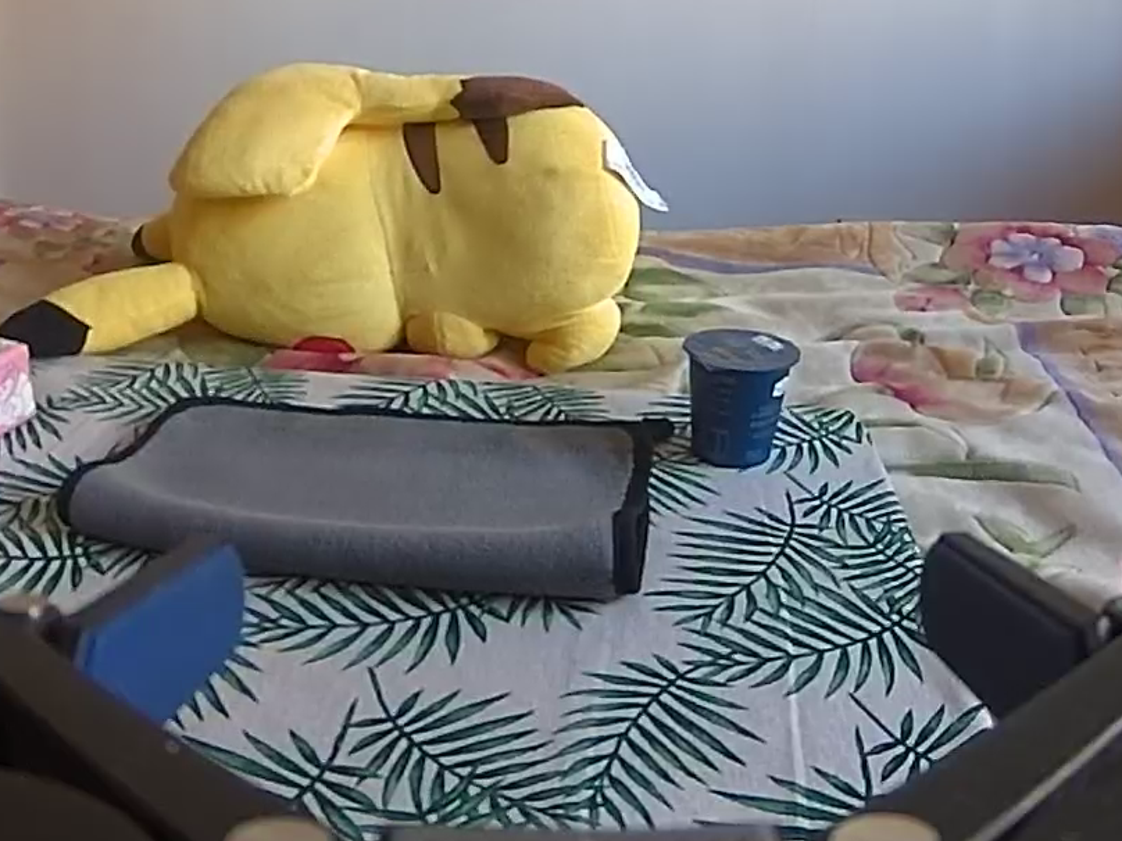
Operator: Mirror the photo across its vertical centre line. From the yellow plush toy, which way is the dark blue cup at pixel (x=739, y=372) now, right or left?
Robot: left
Operator: If this photo were rotated 180 degrees, which side of the dark blue cup would the yellow plush toy be on: left or right?
Robot: right
Operator: Counting pixel columns from the left edge, does the already grey towel at pixel (x=346, y=497) come after the middle column?
Robot: no
